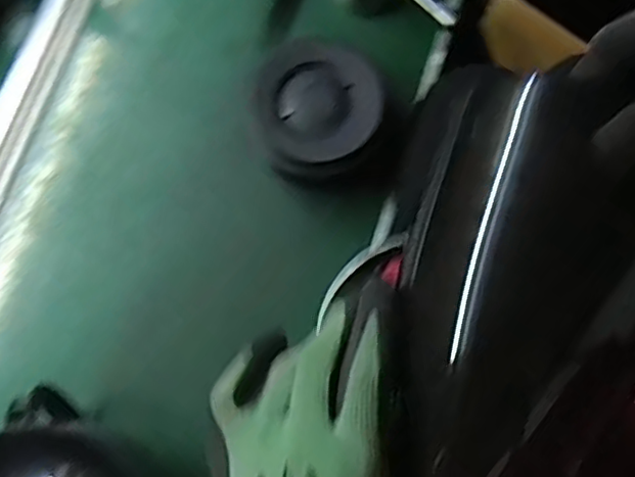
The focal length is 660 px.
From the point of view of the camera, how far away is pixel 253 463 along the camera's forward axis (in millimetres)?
283

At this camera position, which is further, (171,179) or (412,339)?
(171,179)

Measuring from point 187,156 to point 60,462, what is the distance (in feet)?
0.993

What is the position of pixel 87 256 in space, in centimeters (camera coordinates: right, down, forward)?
(-20.1, 1.6, 57.8)

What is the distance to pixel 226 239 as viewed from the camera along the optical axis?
615 millimetres

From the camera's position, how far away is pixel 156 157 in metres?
0.601

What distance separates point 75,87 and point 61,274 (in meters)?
0.173

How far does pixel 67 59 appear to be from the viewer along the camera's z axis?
60.9 cm

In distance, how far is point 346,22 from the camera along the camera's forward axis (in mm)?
640

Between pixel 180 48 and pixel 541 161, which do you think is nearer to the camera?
pixel 541 161

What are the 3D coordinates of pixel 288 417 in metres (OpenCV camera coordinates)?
(-0.012, 0.077, 0.285)

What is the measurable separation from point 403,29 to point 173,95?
0.734 feet

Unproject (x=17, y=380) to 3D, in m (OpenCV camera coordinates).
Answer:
(-0.244, 0.116, 0.540)

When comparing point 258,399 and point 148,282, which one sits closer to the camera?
point 258,399

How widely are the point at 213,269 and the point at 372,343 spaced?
0.340m

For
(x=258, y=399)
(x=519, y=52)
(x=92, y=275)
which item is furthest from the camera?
(x=519, y=52)

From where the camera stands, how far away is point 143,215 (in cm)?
59.3

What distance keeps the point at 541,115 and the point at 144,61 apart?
0.417m

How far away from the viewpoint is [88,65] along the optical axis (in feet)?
1.990

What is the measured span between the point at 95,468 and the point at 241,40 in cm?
39.9

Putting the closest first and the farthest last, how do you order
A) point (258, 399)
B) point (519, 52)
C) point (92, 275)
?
point (258, 399), point (92, 275), point (519, 52)

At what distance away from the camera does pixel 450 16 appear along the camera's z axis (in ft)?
1.862

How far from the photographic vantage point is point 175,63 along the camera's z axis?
1.998 feet
